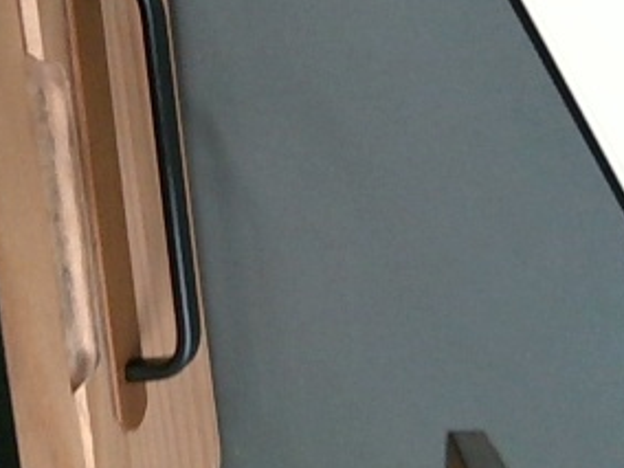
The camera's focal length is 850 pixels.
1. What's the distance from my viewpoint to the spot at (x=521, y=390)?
Somewhere near 463 mm.
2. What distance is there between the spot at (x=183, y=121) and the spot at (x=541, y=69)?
Roughly 192 mm.
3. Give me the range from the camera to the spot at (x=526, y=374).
Maybe 462 mm.
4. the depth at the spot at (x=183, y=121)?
About 468 mm.
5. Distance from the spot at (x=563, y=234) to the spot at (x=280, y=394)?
approx 177 mm
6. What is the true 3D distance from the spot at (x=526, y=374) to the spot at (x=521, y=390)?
It's about 9 mm.
